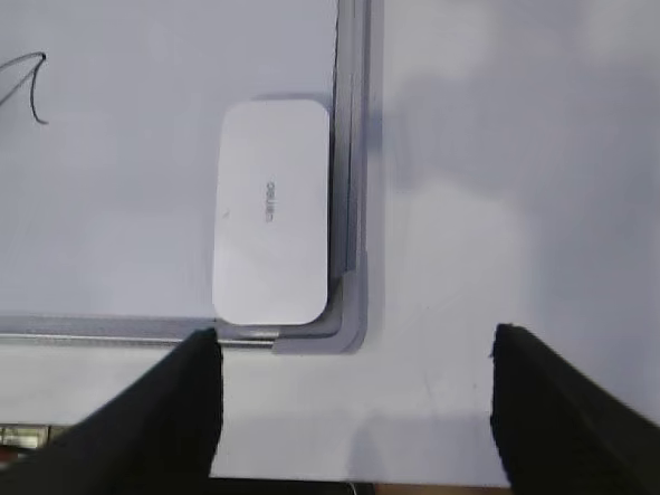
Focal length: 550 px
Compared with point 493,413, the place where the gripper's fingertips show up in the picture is higher.
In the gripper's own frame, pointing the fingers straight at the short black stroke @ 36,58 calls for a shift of 21 cm left and 4 cm up.
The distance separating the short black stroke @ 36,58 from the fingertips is 36 cm.
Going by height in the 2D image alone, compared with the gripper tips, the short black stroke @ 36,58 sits higher.
